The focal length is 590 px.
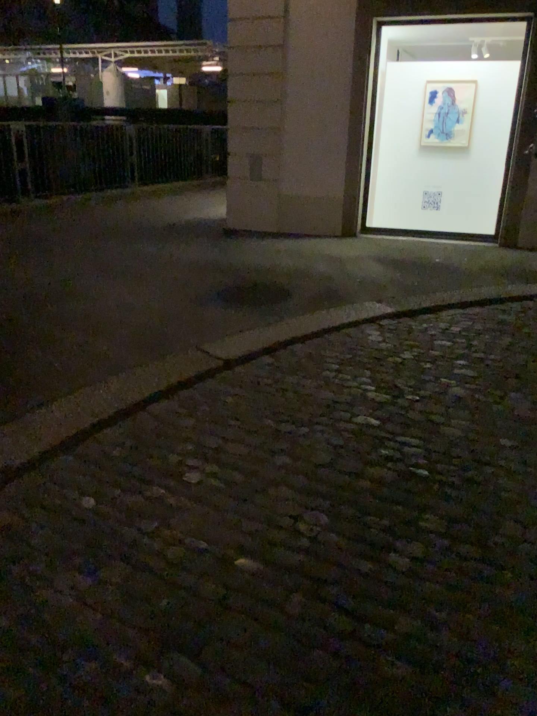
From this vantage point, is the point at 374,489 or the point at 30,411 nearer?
the point at 374,489

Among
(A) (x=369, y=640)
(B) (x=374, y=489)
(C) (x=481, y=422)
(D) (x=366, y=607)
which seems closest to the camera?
(A) (x=369, y=640)

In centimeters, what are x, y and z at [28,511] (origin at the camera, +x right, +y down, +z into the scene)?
(-89, 60, 220)

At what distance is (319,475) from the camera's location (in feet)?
7.80

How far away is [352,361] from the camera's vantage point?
3477 mm

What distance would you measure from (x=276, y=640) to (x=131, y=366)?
6.68ft

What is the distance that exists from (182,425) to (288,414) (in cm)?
51

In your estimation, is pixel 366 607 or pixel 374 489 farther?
pixel 374 489

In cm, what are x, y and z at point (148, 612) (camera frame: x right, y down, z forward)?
(-35, 76, 171)

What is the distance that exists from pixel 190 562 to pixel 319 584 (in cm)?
42

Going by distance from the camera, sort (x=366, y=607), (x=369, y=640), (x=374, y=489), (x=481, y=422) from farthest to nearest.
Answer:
(x=481, y=422) → (x=374, y=489) → (x=366, y=607) → (x=369, y=640)

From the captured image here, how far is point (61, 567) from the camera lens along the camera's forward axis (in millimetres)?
1908

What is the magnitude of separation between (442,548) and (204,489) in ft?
2.97

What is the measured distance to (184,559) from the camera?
6.33ft

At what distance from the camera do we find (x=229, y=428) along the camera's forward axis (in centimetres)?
276

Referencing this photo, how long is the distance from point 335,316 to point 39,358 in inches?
78.2

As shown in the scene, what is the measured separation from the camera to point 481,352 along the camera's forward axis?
3.53m

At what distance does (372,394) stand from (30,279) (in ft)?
10.1

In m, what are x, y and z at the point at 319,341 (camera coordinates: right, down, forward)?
(0.33, -0.06, 3.78)

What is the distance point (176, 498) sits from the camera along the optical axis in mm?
2260

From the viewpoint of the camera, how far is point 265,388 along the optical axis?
10.3 ft

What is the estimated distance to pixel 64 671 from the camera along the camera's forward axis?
1530mm
